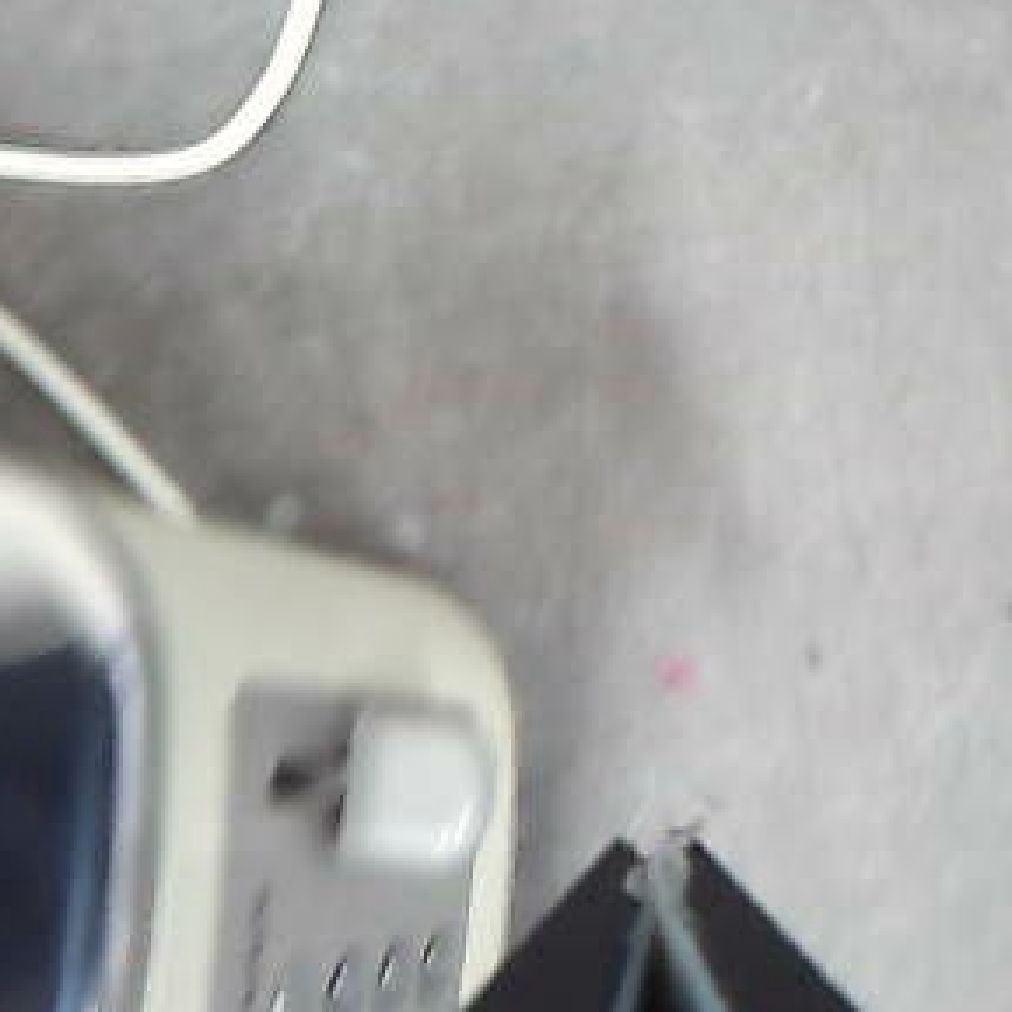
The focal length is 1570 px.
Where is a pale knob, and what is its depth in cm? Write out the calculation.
Location: (400, 786)
Endpoints: (406, 869), (428, 710)
Apparent span = √((428 - 406)² + (869 - 710)²) = 161 px
Physical span ≈ 3.1 cm
Distance = focal length × physical span / apparent span = 1570 × 3.1 / 161 = 30.2 cm
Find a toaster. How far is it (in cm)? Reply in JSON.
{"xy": [22, 821], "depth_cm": 25.1}
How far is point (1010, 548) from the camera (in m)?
0.392
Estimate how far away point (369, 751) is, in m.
0.302
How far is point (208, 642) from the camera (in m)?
0.272
